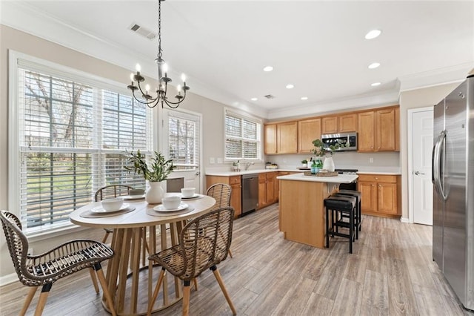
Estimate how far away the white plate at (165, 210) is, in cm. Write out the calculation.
Opposite edges: (153, 209), (188, 206)
Real size ≈ 29.3 cm
Size in pixels = √((188 - 153)² + (209 - 206)²) = 35 px
Focal length ≈ 200 px
Distance from the camera = focal length × real size / size in pixels = 200 × 29.3 / 35 = 167.4 cm
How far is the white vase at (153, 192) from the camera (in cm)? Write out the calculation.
Opposite edges: (155, 181), (155, 204)
Real size ≈ 21.8 cm
Size in pixels = 204 - 181 = 23 px
Distance from the camera = focal length × real size / size in pixels = 200 × 21.8 / 23 = 189.6 cm
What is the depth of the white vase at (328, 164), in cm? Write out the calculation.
Opposite edges: (329, 157), (329, 171)
Real size ≈ 24.0 cm
Size in pixels = 171 - 157 = 14 px
Distance from the camera = focal length × real size / size in pixels = 200 × 24.0 / 14 = 342.9 cm
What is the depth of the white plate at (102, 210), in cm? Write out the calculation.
Opposite edges: (91, 209), (130, 206)
Real size ≈ 33.0 cm
Size in pixels = √((130 - 91)² + (209 - 206)²) = 39 px
Distance from the camera = focal length × real size / size in pixels = 200 × 33.0 / 39 = 169.2 cm
